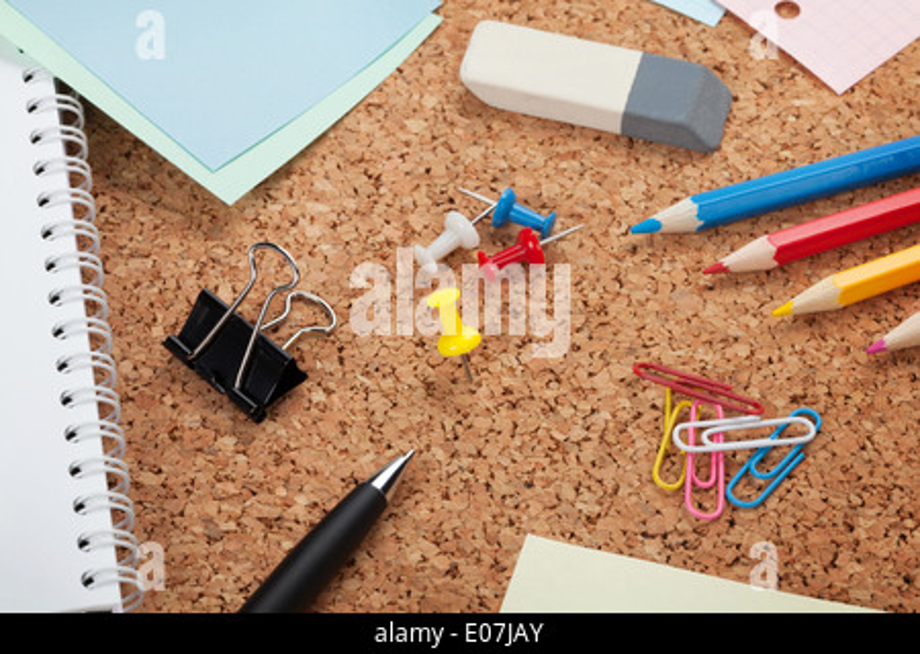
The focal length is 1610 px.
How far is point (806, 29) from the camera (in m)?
0.35
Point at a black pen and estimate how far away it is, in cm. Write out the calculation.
Position in the image: (326, 546)
Edge pixels: (264, 612), (414, 450)
Size in the image = sqrt((414 - 264)^2 + (612 - 450)^2) = 221 px
Real size: about 4.1 cm
Depth = focal length * real size / size in the image = 1610 * 4.1 / 221 = 29.9 cm
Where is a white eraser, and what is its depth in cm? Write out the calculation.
Position in the image: (595, 84)
Edge pixels: (465, 56), (726, 115)
Size in the image = sqrt((726 - 465)^2 + (115 - 56)^2) = 268 px
Real size: about 5.7 cm
Depth = focal length * real size / size in the image = 1610 * 5.7 / 268 = 34.2 cm
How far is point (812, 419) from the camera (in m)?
0.32
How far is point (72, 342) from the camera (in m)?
0.32
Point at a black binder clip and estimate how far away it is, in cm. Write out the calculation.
Position in the image: (244, 344)
Edge pixels: (217, 389), (293, 260)
Size in the image = sqrt((293 - 217)^2 + (389 - 260)^2) = 150 px
Real size: about 3.0 cm
Depth = focal length * real size / size in the image = 1610 * 3.0 / 150 = 32.2 cm
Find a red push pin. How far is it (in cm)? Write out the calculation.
Position in the image: (520, 252)
Edge pixels: (481, 268), (583, 225)
Size in the image = sqrt((583 - 481)^2 + (268 - 225)^2) = 111 px
Real size: about 2.2 cm
Depth = focal length * real size / size in the image = 1610 * 2.2 / 111 = 31.9 cm
